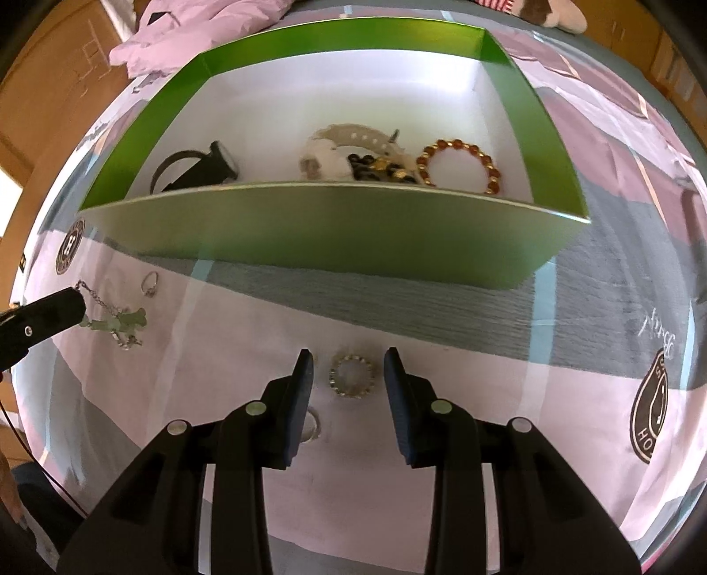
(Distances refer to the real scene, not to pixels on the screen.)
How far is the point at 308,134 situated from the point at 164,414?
0.741 ft

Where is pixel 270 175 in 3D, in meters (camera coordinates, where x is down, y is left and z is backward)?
(-0.080, 0.056, -0.177)

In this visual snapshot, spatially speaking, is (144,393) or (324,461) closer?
(324,461)

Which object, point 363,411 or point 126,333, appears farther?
point 126,333

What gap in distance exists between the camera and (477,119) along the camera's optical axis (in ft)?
0.572

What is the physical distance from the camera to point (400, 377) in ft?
0.314

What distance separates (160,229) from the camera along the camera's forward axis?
122 millimetres

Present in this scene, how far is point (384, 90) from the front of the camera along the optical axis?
0.648ft

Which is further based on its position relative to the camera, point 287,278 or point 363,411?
point 287,278

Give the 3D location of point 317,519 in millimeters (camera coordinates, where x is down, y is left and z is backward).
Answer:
(121, 17, -104)

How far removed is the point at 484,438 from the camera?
6.8 centimetres

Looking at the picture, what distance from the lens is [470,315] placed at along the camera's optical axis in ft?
0.427

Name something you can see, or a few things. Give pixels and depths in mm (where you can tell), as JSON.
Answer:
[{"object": "necklace", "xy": [115, 321]}, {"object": "box", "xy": [335, 230], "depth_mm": 103}]

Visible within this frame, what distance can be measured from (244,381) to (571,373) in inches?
7.21

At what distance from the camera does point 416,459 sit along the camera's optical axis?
6.6 centimetres

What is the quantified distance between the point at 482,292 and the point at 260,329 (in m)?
0.122

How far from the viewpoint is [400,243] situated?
0.105m

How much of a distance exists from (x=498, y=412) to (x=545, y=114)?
5.74 inches
